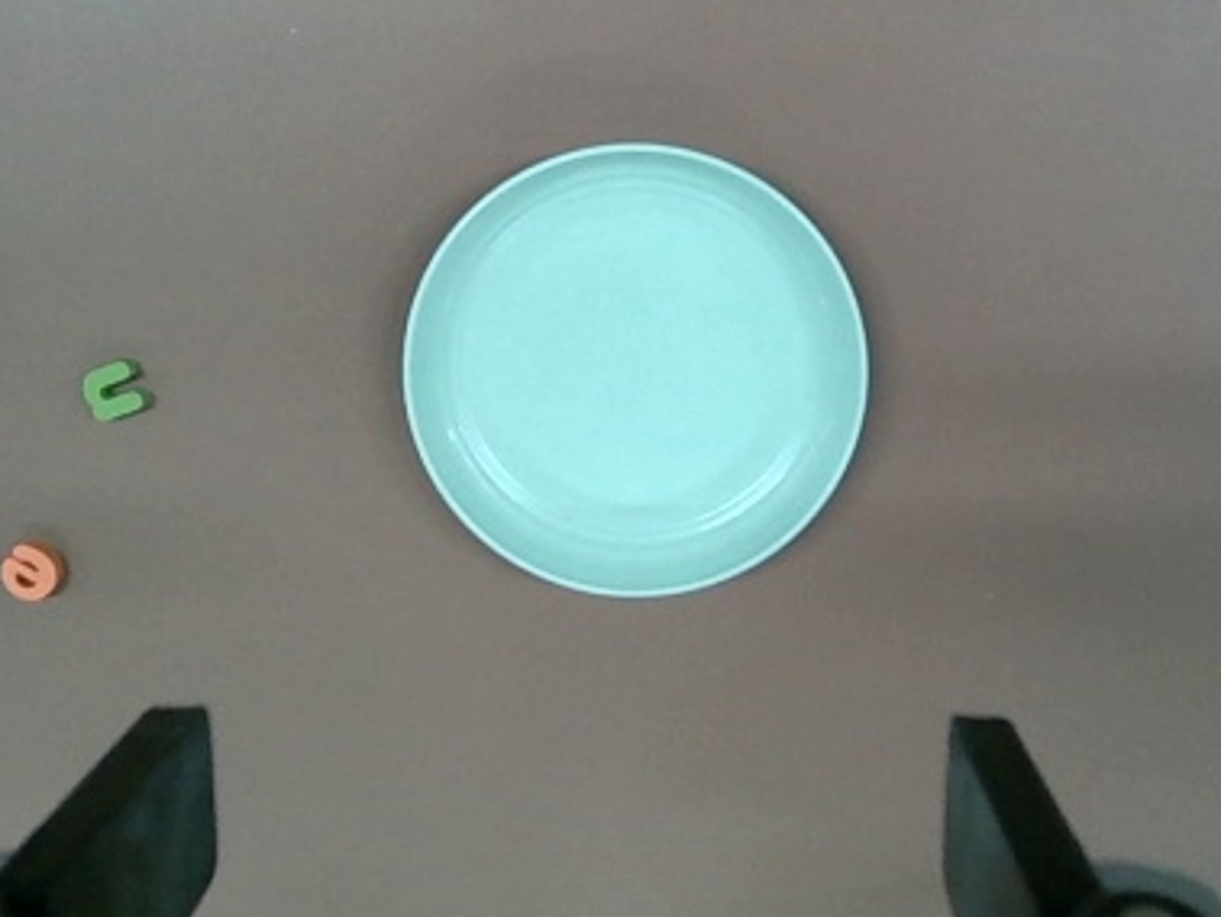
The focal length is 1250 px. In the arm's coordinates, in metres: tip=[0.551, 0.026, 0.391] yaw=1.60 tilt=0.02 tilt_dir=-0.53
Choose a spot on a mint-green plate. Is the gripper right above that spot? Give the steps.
Mint-green plate: pixel (634, 324)
Spot straight below the gripper: (651, 304)
Gap right in the picture ~ -0.007 m
Gap up in the picture ~ -0.010 m
Picture right, in the arm's axes = (cos(yaw), sin(yaw)) = (cos(1.60), sin(1.60)) = (-0.029, 1.000)
Picture up, in the arm's axes = (-sin(yaw), cos(yaw)) = (-1.000, -0.029)
Move = gap right * picture right + gap up * picture up = -0.007 * (-0.029, 1.000) + (-0.010) * (-1.000, -0.029) = (0.010, -0.007) m
Goal = tip + move = (0.551, 0.026) + (0.010, -0.007) = (0.561, 0.019) m
Distance to move = sqrt(0.010**2 + (-0.007)**2) = 0.012 m
Lined up (within 0.02 m)? 0.012 < 0.02, so yes
